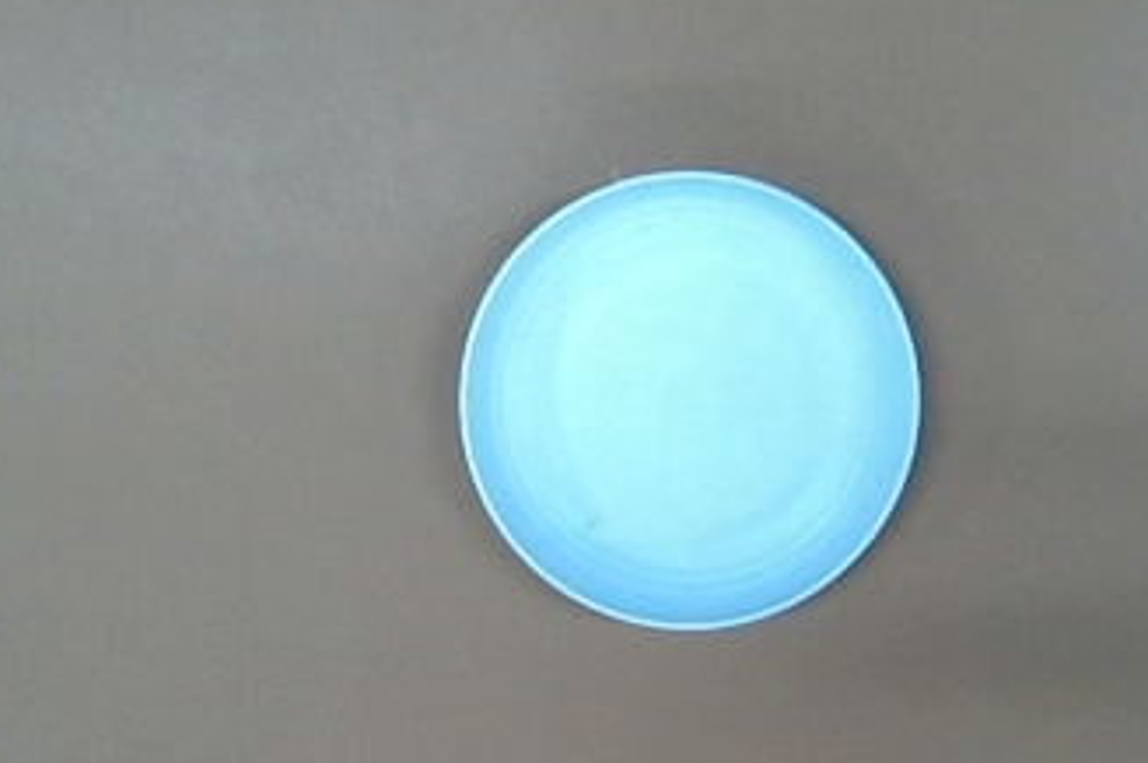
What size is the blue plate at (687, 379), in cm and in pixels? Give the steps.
Physical size: about 19.9 cm
Edges: (689, 173), (689, 628)
Apparent size = 628 - 173 = 455 px
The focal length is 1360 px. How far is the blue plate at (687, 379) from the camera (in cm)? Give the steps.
Depth = focal length * physical size / apparent size = 1360 * 19.9 / 455 = 59.5 cm
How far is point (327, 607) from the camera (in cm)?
64.6
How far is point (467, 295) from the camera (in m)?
0.612
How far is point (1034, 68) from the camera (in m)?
0.577
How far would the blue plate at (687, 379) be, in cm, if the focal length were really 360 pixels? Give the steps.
Depth = focal length * physical size / apparent size = 360 * 19.9 / 455 = 15.7 cm
